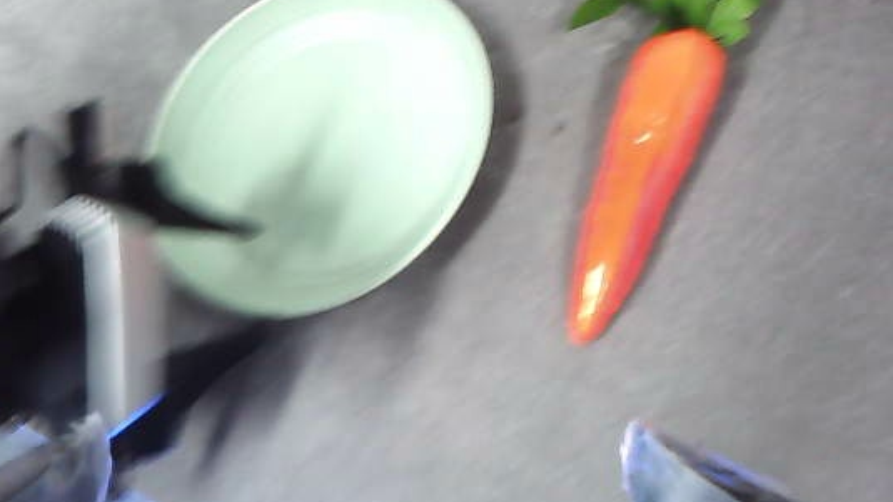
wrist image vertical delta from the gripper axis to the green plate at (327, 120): 1.2 centimeters up
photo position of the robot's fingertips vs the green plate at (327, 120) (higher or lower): lower
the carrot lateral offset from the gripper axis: 12.7 centimeters right
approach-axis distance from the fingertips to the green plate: 31.8 centimeters
